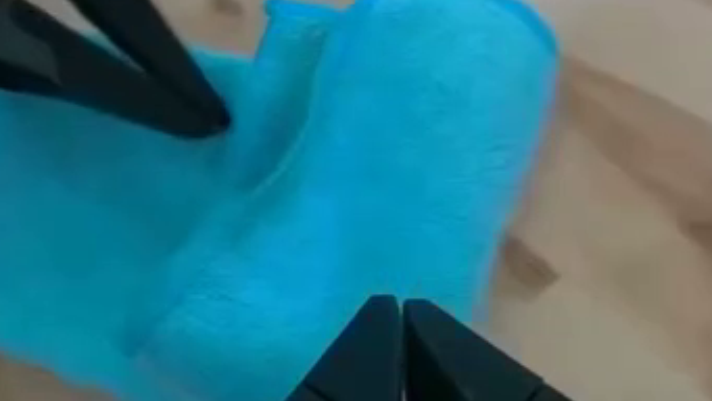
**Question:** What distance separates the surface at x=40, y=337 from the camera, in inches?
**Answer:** 6.8

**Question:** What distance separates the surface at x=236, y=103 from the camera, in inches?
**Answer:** 7.1

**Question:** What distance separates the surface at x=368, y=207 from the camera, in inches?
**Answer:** 5.6

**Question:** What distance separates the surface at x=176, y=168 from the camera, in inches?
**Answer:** 7.2

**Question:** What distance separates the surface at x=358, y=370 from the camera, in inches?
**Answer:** 3.1

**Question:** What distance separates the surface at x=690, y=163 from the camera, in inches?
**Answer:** 6.3

